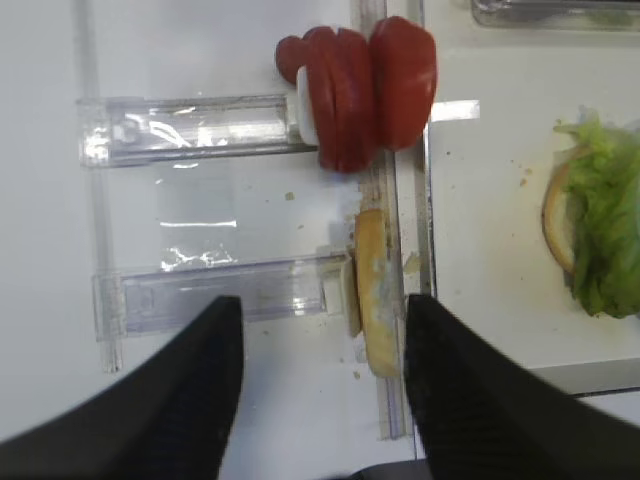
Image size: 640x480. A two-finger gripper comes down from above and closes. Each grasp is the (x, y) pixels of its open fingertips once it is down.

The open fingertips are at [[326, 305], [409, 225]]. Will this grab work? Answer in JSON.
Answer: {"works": true}

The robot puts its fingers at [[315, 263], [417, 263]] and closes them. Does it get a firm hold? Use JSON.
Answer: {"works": true}

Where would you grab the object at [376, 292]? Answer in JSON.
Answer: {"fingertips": [[330, 290], [408, 283]]}

